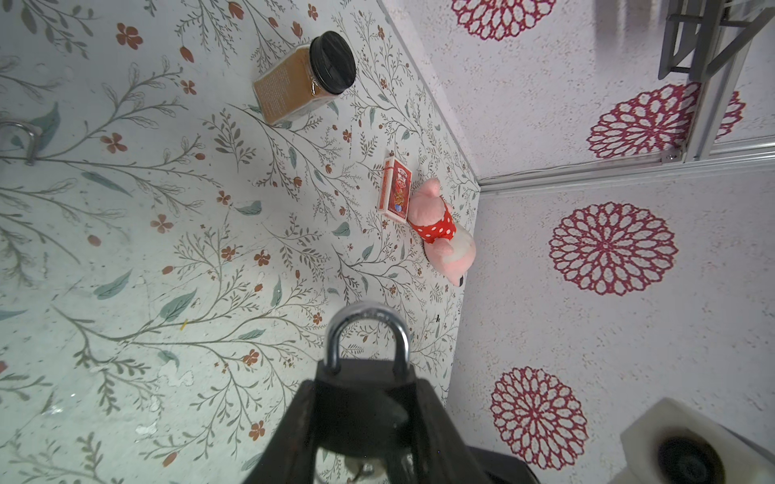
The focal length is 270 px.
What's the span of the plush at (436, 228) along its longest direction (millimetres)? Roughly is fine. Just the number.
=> 172
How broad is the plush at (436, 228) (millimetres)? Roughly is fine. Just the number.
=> 69
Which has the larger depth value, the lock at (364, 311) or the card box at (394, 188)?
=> card box
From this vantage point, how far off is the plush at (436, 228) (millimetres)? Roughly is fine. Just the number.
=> 461
